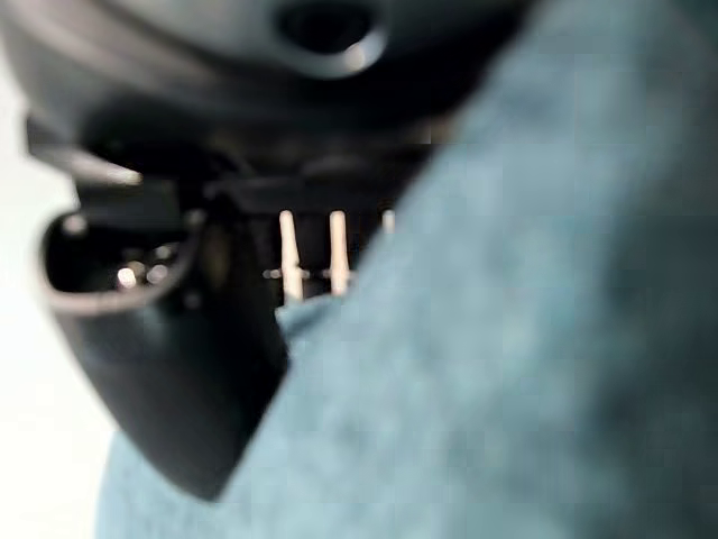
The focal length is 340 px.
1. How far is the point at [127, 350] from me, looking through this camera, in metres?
The point at [127, 350] has a depth from the camera of 0.069 m.
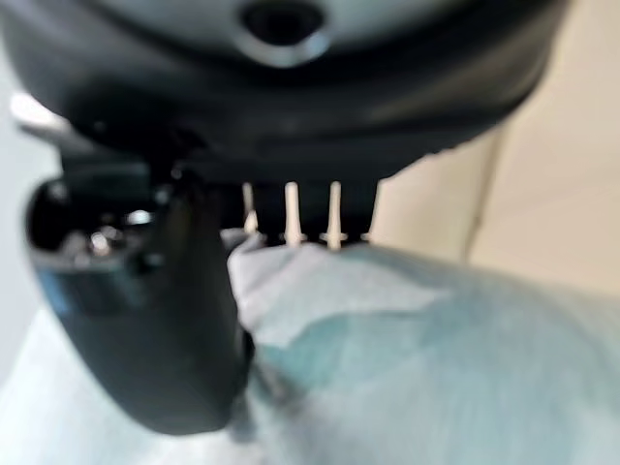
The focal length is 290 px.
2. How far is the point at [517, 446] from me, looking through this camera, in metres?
The point at [517, 446] has a depth from the camera of 0.086 m.
